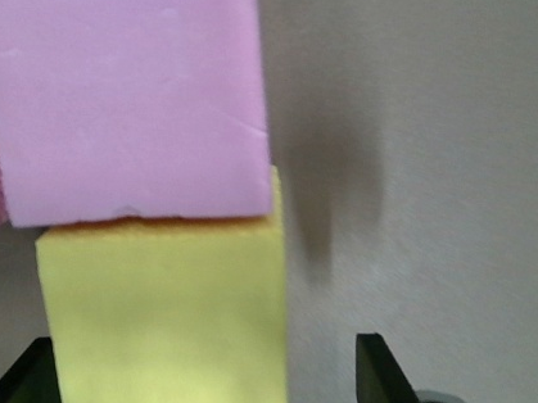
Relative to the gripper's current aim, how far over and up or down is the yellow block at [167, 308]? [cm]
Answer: left: 0.7 cm and up: 3.2 cm
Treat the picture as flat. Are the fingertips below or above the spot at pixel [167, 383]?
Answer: above
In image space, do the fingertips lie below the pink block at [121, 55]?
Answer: yes
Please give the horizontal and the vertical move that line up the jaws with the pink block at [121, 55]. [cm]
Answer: left: 1.5 cm and up: 8.8 cm
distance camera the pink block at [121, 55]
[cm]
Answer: 10.4 cm
